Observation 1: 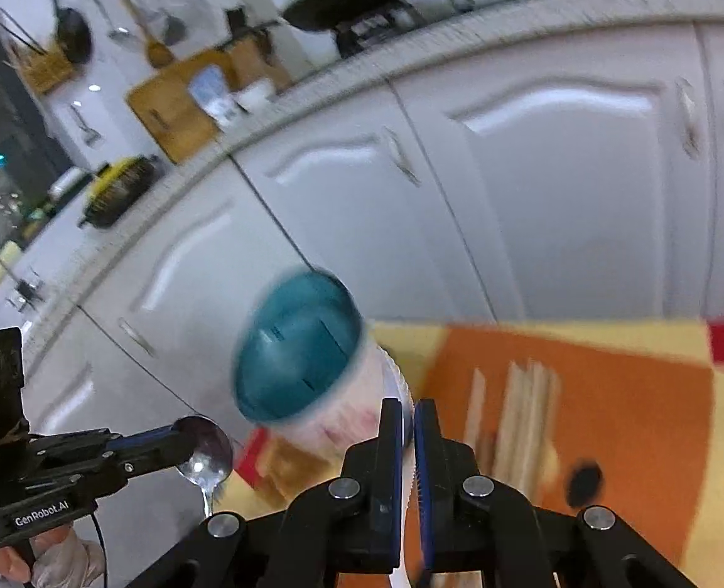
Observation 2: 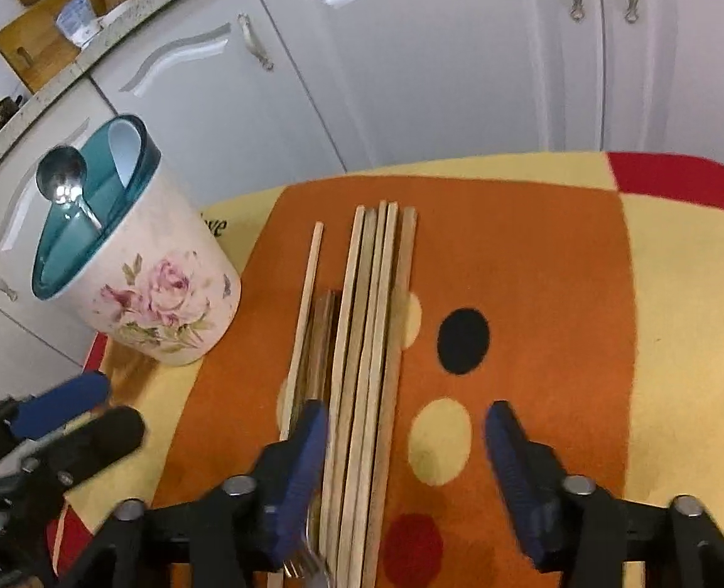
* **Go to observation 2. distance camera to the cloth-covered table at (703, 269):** 6 inches.
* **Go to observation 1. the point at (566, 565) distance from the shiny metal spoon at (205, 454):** 7 inches.
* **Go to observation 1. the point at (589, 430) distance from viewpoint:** 9 inches.
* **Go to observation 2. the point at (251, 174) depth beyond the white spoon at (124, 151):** 22 inches.
